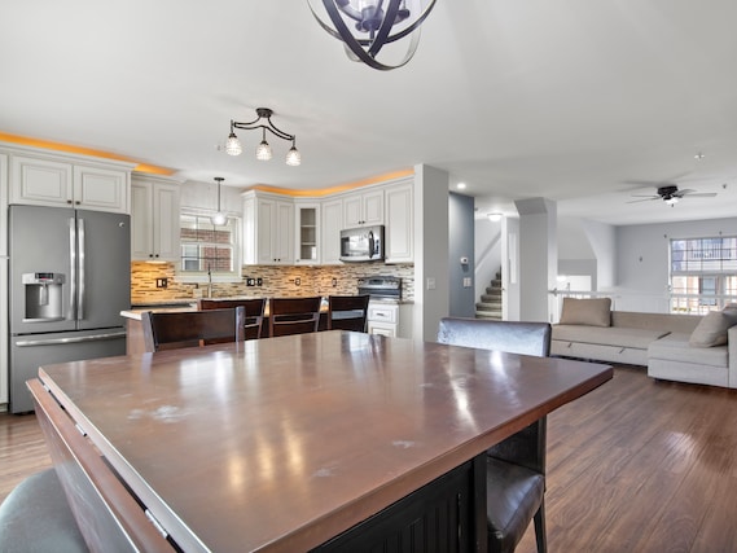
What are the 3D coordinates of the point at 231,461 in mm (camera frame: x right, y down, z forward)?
(-189, 254, 559)

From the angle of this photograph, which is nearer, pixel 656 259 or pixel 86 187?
pixel 86 187

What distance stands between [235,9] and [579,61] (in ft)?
6.23

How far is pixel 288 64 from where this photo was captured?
233 cm

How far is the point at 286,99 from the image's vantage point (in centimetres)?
277

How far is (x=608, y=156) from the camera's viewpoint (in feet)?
14.2

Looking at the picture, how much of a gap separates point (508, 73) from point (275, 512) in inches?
107

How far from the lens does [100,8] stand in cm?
183

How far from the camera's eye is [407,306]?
459 cm

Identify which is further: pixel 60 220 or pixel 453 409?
pixel 60 220

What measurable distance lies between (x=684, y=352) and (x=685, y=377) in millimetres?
243

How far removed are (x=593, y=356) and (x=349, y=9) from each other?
526 cm

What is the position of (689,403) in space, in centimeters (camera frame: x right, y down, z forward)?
(277, 110, 368)

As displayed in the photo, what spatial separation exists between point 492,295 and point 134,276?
7118mm

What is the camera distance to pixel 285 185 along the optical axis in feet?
17.8

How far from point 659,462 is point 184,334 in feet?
8.91

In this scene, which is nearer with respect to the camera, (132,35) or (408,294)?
(132,35)

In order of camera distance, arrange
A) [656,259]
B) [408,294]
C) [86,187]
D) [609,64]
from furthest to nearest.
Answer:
[656,259] > [408,294] > [86,187] > [609,64]

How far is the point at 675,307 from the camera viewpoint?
10.2 m

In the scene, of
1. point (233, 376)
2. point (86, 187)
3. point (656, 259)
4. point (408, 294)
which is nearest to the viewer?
point (233, 376)

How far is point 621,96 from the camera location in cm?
288

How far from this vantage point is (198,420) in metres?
0.72

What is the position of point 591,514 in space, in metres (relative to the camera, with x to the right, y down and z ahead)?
(1.02, 1.09, 1.93)
